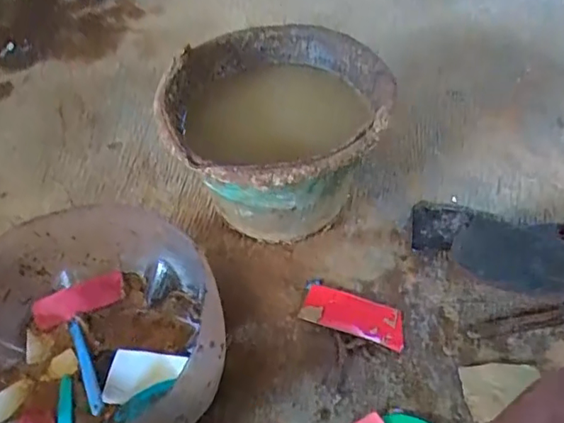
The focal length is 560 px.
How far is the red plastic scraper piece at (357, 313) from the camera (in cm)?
60.2
